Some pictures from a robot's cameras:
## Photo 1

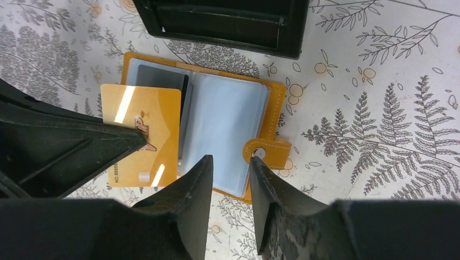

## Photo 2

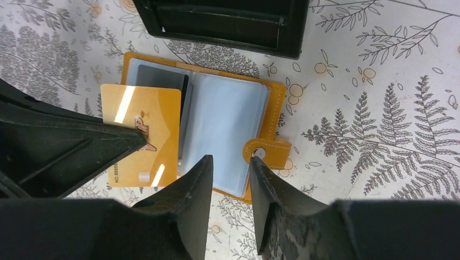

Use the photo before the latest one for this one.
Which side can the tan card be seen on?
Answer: left
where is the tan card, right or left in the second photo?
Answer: left
